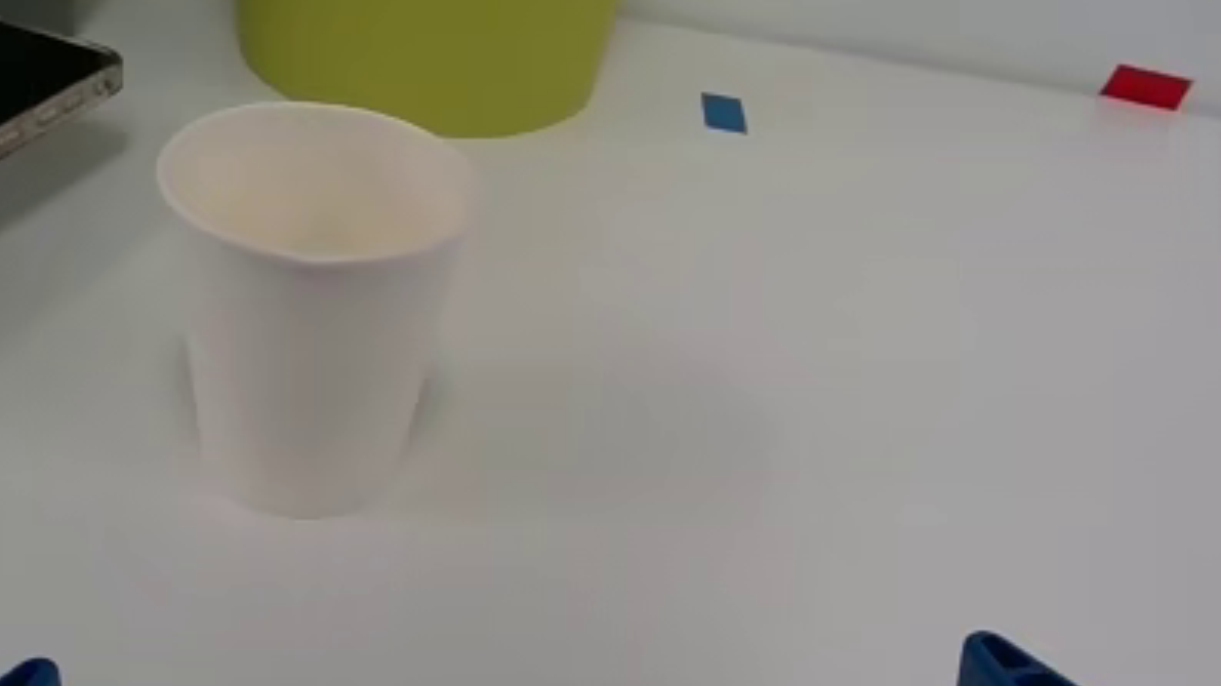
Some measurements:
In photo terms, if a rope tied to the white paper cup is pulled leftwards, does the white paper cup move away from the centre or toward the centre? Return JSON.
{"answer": "away from the centre"}

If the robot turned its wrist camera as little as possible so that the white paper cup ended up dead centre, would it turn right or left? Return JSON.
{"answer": "left"}

